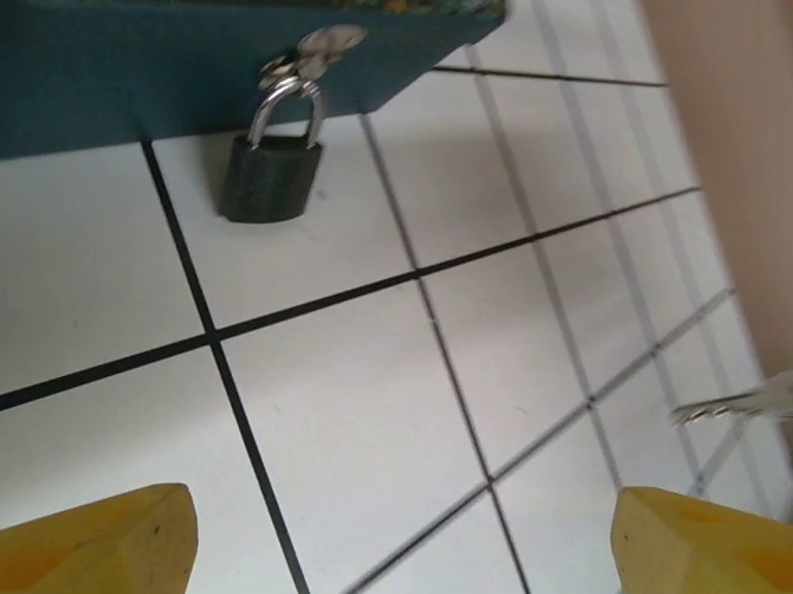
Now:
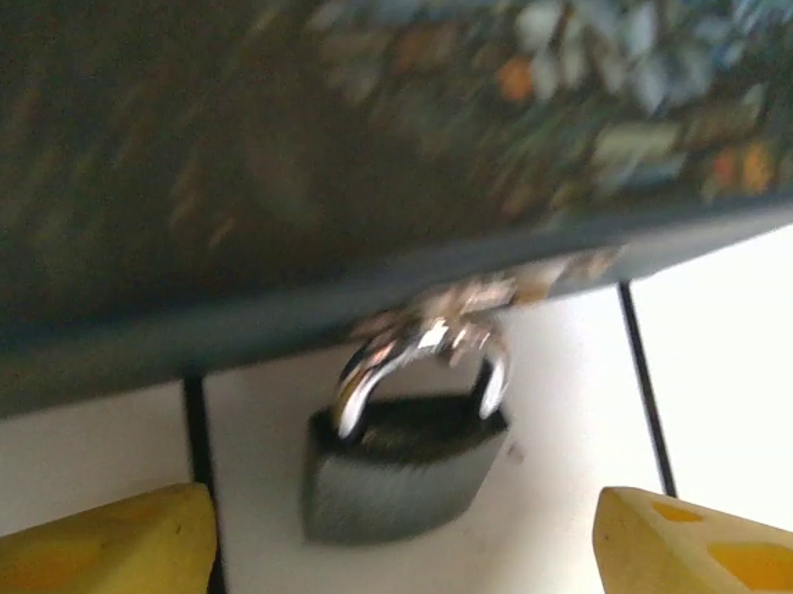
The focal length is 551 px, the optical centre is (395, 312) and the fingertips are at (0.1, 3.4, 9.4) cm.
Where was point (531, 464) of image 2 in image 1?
[330, 202]
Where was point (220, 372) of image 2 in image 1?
[161, 141]
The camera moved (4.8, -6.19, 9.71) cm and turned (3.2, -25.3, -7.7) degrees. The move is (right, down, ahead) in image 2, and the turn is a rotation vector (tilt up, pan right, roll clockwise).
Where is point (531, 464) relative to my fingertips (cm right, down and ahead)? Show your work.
Match in image 1: (330, 202)
Lens distortion: small
Corrected for the turn = (330, 202) rotated by (-3.2, 25.3, 7.7) degrees = (593, 238)
Parallax in y = 238 − 464 = -226 px
Pixels from centre = 238 − 312 = -74 px
Depth = (focal length × move down − pixels from centre × move ahead) / parallax = (551 × (-6.19) − (-74) × 9.71) / (-226) = (-3410.69 − (-718.54)) / (-226) = -2692.15 / (-226) = 11.9 cm
Right of the camera = (x − centre x) × depth / focal length = (531 − 395) × 11.9 / 551 = 2.9 cm
Down from the camera = (y − centre y) × depth / focal length = (464 − 312) × 11.9 / 551 = 3.3 cm
Offset = (right, down, depth) − fingertips = (2.9, 3.3, 11.9) − (0.1, 3.4, 9.4) = (2.8, -0.1, 2.5) cm
Is that point where the fingertips would close? no
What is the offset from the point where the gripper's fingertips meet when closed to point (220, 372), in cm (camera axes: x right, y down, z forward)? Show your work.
Match in image 1: (161, 141)
Lens distortion: small
Corrected for the turn = (161, 141) rotated by (-3.2, 25.3, 7.7) degrees = (438, 174)
Parallax in x = 438 − 220 = 218 px
Pixels from centre = 438 − 395 = 43 px
Depth = (focal length × move right − pixels from centre × move ahead) / parallax = (551 × 4.8 − 43 × 9.71) / 218 = (2644.8 − 417.53) / 218 = 2227.27 / 218 = 10.2 cm
Right of the camera = (x − centre x) × depth / focal length = (220 − 395) × 10.2 / 551 = -3.2 cm
Down from the camera = (y − centre y) × depth / focal length = (372 − 312) × 10.2 / 551 = 1.1 cm
Offset = (right, down, depth) − fingertips = (-3.2, 1.1, 10.2) − (0.1, 3.4, 9.4) = (-3.3, -2.3, 0.8) cm
Is that point where the fingertips would close? no
